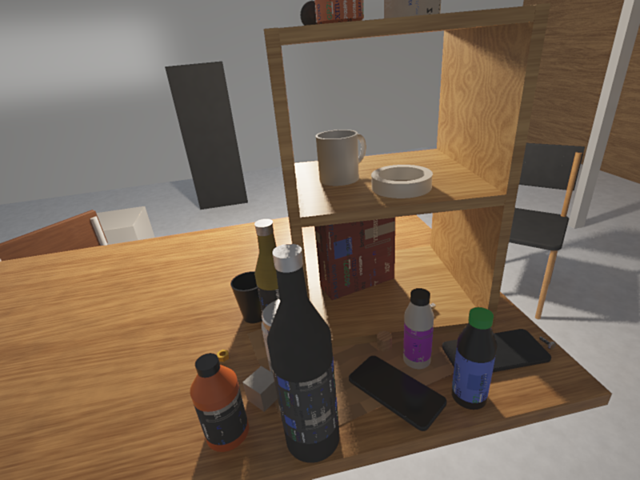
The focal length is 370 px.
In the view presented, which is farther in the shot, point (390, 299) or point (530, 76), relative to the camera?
point (390, 299)

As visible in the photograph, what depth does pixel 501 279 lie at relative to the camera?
641 millimetres

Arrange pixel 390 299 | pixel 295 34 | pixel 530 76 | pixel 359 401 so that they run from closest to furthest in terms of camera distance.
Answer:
1. pixel 295 34
2. pixel 530 76
3. pixel 359 401
4. pixel 390 299

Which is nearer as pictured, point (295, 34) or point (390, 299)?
point (295, 34)

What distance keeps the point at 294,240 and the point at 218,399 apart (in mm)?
241

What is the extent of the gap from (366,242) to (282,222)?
490 millimetres

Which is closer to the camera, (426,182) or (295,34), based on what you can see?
(295,34)

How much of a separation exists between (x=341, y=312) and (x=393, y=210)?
10.41 inches

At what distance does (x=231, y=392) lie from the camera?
1.601 ft

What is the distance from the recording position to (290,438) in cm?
48.6

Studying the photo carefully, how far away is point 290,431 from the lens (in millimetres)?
476

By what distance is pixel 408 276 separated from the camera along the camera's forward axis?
2.716 feet

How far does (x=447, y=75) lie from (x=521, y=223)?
1617 mm

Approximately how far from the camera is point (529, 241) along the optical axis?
1898mm

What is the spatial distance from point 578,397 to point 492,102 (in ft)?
1.507

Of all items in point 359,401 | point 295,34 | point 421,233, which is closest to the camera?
point 295,34

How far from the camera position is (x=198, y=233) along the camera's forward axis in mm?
1163

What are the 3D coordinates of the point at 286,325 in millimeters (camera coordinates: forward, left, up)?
(407, 36, -93)

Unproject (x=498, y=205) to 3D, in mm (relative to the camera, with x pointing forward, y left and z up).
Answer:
(576, -274, 54)

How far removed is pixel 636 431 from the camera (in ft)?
4.770

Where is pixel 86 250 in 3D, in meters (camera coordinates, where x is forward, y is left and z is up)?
(1.116, 0.696, -0.032)

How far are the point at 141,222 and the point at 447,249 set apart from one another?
2438 mm

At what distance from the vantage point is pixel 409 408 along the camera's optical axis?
0.545 metres
